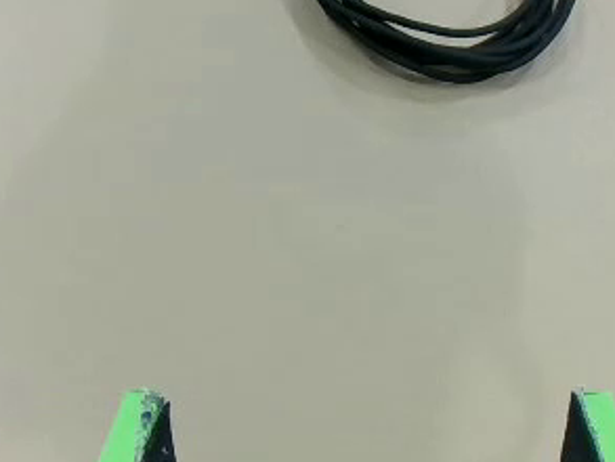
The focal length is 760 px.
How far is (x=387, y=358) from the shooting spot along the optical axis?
0.996ft

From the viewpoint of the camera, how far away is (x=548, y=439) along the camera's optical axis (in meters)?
0.297

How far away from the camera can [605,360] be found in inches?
12.29

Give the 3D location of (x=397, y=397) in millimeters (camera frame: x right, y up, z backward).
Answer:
(36, -67, -298)

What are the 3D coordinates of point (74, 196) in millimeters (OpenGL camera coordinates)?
(-100, 15, -316)

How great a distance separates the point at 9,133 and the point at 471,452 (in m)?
0.242

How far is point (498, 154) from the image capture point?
34.4cm

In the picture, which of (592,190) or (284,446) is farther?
(592,190)

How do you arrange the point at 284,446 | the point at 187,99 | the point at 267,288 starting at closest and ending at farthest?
1. the point at 284,446
2. the point at 267,288
3. the point at 187,99

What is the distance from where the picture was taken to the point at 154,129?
331 mm

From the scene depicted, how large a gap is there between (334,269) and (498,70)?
0.417 ft

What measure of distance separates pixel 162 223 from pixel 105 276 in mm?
33

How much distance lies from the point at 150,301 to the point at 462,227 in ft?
0.451

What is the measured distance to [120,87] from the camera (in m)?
0.337

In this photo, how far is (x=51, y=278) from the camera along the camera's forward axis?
0.989ft

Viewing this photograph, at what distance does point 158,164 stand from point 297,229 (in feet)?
0.218

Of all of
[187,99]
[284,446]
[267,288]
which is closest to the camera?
[284,446]

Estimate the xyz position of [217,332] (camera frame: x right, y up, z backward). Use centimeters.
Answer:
(-3.6, -4.1, -30.1)

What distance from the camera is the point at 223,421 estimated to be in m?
0.288

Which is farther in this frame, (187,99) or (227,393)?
(187,99)

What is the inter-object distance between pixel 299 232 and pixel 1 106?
15.0 centimetres

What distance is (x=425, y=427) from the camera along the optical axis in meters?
0.294

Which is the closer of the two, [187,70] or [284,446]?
[284,446]
